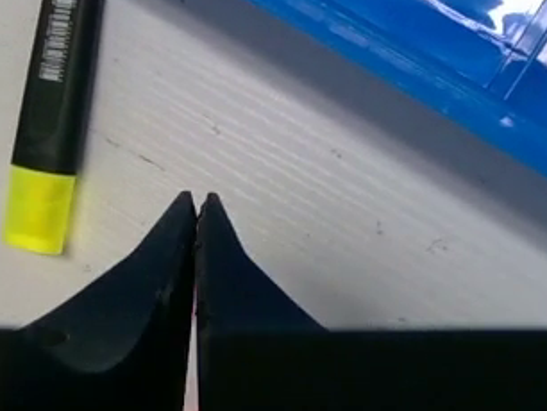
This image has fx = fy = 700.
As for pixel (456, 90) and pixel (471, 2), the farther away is pixel (471, 2).
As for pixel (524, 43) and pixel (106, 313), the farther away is pixel (524, 43).
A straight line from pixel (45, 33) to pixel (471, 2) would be 0.16 m long.
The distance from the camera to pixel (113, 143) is 0.27 m.
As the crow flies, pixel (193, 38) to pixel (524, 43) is 0.12 m.
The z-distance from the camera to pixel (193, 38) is 0.26 m.
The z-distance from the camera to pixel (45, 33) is 0.26 m.
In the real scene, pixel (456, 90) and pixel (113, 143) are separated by 0.15 m, point to point.
